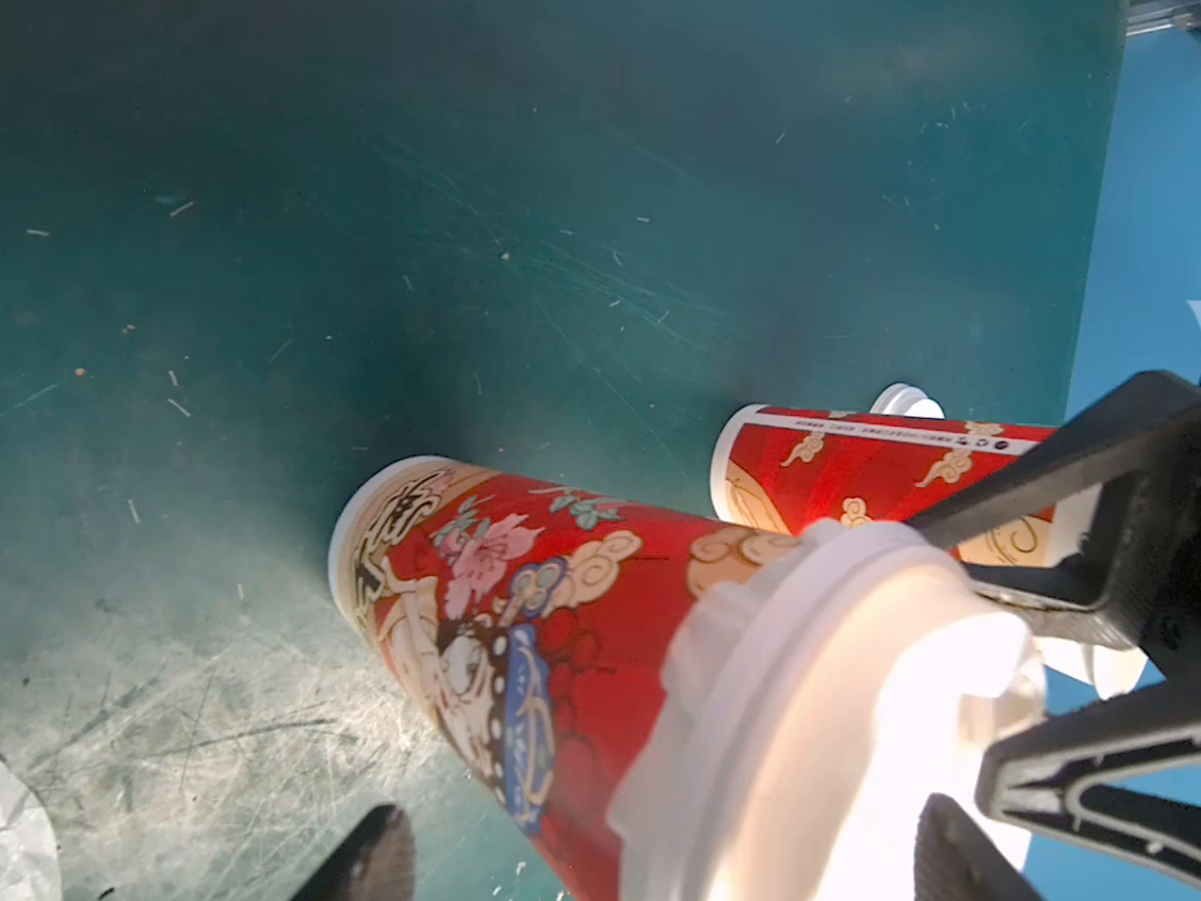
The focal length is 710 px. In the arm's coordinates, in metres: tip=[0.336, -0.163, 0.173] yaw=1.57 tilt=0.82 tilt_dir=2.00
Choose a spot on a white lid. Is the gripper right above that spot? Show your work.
White lid: pixel (816, 707)
Going straight down, the gripper lands at: (664, 807)
Offset right in the image ≈ 0.020 m
Offset up in the image ≈ 0.010 m
Image right, in the arm's axes = (cos(yaw), sin(yaw)) = (cos(1.57), sin(1.57)) = (0.001, 1.000)
Image up, in the arm's axes = (-sin(yaw), cos(yaw)) = (-1.000, 0.001)
Move = offset right × image right + offset up × image up = 0.020 × (0.001, 1.000) + 0.010 × (-1.000, 0.001) = (-0.010, 0.020) m
Goal = tip + move = (0.336, -0.163) + (-0.010, 0.020) = (0.326, -0.143) m
Length of the move = √((-0.010)² + 0.020²) = 0.022 m
Lined up (within 0.02 m)? 0.022 ≥ 0.02, so no
